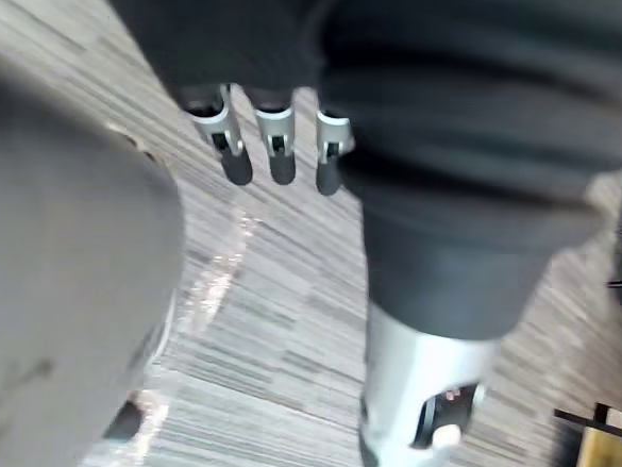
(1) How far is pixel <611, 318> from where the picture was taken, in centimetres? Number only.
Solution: 119.8
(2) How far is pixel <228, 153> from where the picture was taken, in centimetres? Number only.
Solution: 15.3
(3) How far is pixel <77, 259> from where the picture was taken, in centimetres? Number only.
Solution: 11.9
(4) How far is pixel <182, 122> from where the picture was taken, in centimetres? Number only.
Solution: 59.3
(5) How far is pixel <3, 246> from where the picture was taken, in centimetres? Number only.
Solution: 9.1
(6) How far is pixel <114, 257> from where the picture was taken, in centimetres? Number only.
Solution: 13.9
